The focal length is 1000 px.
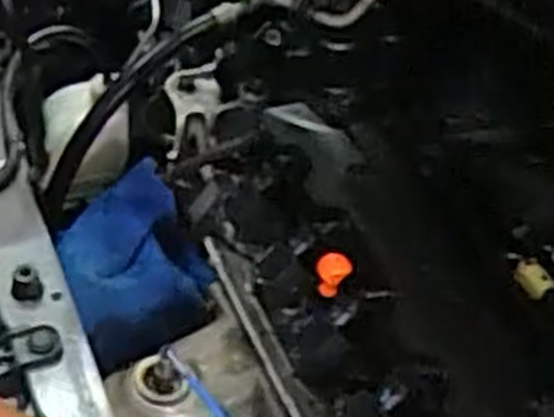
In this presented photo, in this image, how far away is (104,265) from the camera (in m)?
1.05

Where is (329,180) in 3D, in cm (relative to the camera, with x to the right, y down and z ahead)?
(5.2, -2.8, 100.8)

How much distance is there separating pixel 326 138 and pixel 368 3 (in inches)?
7.41

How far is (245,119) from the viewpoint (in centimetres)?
113.2

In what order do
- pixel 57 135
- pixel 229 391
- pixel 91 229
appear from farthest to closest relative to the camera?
pixel 57 135 > pixel 91 229 > pixel 229 391

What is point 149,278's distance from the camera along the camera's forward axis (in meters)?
1.07

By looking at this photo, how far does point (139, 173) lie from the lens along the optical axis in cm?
105.7

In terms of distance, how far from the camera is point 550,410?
793 millimetres

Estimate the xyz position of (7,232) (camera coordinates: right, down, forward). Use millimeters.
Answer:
(-220, 20, 805)

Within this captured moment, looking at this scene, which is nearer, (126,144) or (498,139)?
(126,144)

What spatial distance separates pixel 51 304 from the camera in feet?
2.52

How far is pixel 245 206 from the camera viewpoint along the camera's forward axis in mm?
1047

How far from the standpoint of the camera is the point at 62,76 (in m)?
1.14

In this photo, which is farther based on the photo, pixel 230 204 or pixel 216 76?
pixel 216 76

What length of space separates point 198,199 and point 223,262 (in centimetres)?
12.4

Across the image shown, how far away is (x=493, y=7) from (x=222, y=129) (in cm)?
33.2

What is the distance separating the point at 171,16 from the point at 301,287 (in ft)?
1.65

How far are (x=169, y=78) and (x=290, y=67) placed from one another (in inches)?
5.83

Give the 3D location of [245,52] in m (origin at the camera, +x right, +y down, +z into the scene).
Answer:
(-0.038, -0.184, 1.184)

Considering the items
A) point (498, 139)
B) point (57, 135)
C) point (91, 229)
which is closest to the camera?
point (91, 229)

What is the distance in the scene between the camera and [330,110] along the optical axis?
3.429 feet

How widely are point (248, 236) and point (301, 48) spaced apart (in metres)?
0.26
